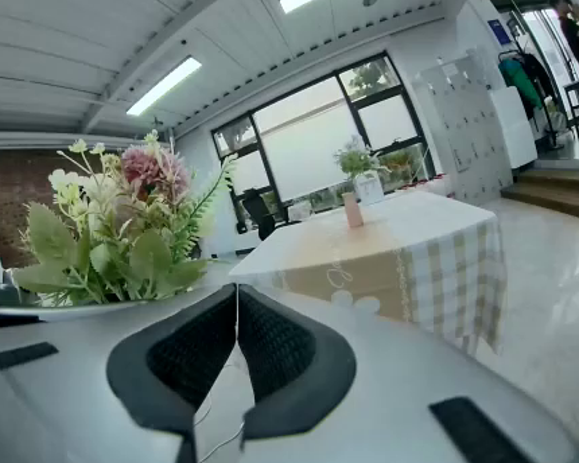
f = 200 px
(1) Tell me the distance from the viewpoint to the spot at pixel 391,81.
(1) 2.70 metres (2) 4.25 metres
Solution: 1
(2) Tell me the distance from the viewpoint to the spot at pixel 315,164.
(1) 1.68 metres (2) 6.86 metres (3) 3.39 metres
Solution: 3
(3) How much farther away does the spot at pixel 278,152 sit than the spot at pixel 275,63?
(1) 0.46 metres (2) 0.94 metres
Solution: 2
